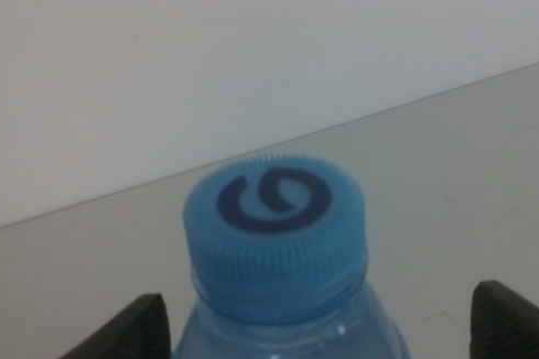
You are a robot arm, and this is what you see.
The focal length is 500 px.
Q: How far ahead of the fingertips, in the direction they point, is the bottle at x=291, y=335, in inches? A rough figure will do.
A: 5
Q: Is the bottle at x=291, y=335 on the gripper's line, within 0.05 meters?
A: no
